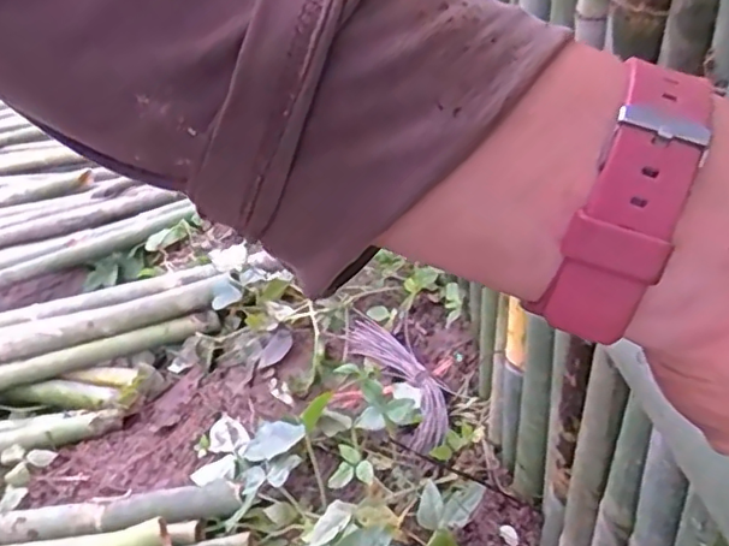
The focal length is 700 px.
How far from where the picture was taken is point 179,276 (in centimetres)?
149.6

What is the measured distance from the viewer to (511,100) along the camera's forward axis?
0.162m

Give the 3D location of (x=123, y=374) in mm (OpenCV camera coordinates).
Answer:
(-478, 201, 1388)

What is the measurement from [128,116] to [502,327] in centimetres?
72.1

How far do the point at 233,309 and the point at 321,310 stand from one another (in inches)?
8.40

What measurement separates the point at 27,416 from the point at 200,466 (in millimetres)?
467

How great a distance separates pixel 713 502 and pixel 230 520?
845 mm

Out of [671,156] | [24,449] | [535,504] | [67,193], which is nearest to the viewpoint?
[671,156]

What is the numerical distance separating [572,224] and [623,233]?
1.1 cm

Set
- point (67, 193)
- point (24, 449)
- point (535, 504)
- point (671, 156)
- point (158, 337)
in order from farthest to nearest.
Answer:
point (67, 193)
point (158, 337)
point (24, 449)
point (535, 504)
point (671, 156)

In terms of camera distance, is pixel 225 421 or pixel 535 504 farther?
pixel 225 421

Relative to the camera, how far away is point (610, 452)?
58.0 cm

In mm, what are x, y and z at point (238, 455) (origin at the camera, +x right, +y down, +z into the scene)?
(-205, 297, 1143)

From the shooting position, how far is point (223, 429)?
1.195 m

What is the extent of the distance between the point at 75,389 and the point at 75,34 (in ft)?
4.368

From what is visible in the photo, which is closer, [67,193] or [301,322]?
[301,322]

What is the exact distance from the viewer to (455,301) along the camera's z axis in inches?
46.59

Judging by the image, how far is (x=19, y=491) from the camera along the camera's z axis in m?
1.152

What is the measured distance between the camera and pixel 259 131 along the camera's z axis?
16.3cm

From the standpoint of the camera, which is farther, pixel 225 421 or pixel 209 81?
pixel 225 421

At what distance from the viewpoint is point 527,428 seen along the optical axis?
33.22 inches

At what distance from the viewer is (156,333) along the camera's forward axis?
4.653 feet

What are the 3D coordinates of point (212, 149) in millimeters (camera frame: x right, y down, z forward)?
(-37, -30, 170)
